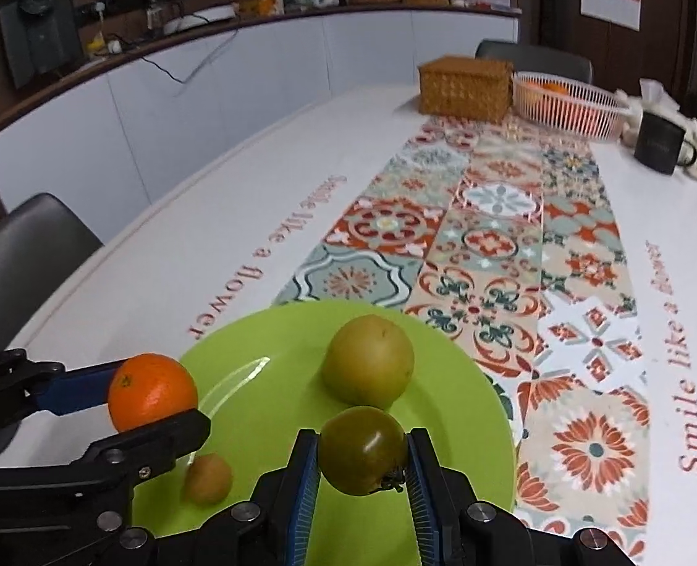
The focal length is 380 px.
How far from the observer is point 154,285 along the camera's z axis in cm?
34.2

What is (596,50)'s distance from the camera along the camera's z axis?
55.79 inches

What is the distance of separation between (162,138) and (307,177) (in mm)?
771

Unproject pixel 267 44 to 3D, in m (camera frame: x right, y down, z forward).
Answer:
(-0.316, -0.939, 1.250)

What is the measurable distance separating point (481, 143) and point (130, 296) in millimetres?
514

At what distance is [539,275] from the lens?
11.63 inches

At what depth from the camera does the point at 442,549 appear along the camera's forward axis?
2.24 inches

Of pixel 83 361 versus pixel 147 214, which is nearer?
pixel 83 361

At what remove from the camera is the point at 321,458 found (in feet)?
0.336

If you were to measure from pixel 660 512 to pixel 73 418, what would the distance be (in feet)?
1.361

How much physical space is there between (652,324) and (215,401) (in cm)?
34.0

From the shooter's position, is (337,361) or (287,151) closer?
(337,361)

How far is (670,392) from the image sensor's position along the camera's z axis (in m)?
0.193

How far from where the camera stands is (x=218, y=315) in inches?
11.68

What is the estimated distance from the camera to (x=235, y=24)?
3.518 feet

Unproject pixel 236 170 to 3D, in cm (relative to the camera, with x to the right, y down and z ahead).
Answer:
(-16.5, -16.9, 53.3)
